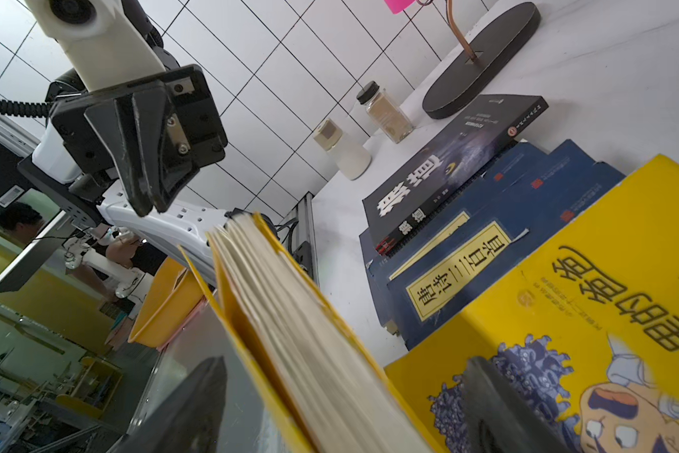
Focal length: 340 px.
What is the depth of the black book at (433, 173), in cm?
34.8
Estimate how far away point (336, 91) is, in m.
0.749
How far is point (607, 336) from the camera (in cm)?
17.1
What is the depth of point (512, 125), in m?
0.319
